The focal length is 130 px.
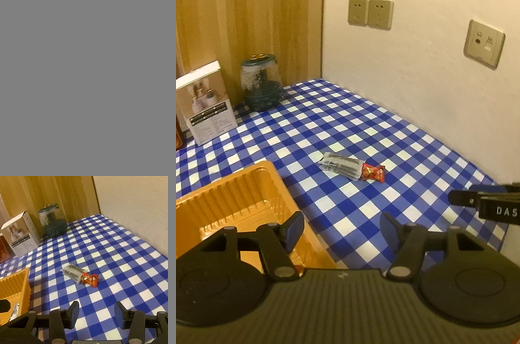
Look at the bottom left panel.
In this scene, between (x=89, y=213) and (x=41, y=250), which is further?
(x=89, y=213)

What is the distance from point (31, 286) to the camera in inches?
15.67

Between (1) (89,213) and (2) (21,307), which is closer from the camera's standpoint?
(2) (21,307)

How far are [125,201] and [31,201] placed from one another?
463 mm

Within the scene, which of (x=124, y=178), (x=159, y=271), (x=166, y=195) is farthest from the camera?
(x=124, y=178)

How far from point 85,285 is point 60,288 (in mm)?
73

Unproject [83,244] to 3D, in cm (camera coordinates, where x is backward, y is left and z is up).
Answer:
(-50.0, 0.1, 5.7)

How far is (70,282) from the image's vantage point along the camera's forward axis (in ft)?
1.183

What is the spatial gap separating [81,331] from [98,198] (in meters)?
0.664

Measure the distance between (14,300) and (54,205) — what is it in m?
0.430

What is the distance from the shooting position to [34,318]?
7.7cm

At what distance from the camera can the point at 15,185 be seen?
0.524m

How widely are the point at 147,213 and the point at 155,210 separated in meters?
0.043

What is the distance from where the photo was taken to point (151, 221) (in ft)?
1.119

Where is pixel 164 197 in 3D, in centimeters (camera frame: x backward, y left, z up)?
(-24.6, -18.8, 15.7)

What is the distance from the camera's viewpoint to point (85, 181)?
0.618 meters

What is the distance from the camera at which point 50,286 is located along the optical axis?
0.372 meters

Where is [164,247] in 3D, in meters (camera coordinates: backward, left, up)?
(-0.324, -0.227, 0.040)

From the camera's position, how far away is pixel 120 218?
0.538m

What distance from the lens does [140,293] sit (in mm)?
266

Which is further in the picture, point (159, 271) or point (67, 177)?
point (67, 177)

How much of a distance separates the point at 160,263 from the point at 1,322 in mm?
500

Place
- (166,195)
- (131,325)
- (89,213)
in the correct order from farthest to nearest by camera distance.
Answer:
(89,213), (166,195), (131,325)
